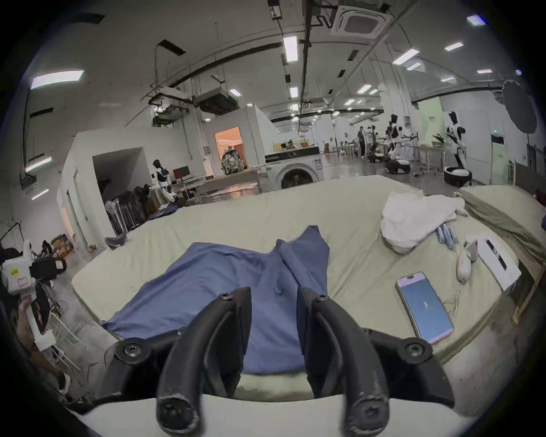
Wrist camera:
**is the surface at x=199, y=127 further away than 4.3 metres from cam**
Yes.

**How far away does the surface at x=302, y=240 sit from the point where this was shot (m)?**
~0.442 metres.

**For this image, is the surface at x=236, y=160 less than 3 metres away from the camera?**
Yes.

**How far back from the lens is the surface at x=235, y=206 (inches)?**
~39.5 inches.

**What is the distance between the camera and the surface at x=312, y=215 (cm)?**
~64.2 centimetres.

